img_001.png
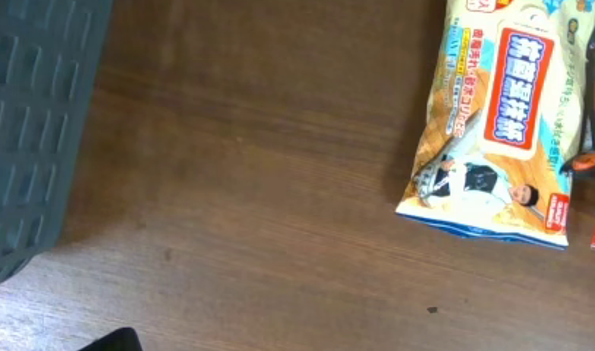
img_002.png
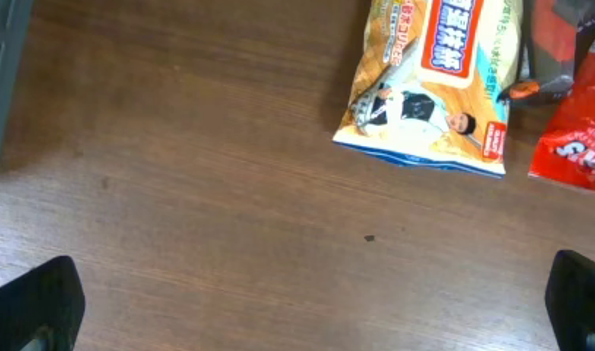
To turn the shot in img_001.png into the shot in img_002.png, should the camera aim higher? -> no
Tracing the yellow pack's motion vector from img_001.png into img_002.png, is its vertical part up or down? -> up
